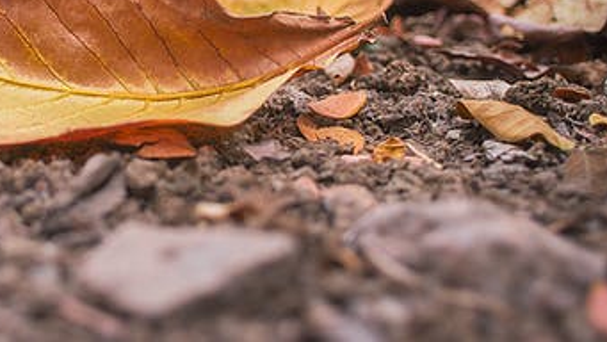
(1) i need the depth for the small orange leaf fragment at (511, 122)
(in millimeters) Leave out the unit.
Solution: 374
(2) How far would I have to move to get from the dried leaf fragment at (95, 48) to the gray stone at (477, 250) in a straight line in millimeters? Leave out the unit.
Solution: 131
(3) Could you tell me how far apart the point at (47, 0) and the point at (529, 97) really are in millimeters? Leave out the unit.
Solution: 157
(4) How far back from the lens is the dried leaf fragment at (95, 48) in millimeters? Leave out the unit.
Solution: 361
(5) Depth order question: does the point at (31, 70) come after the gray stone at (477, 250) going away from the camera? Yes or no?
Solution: yes
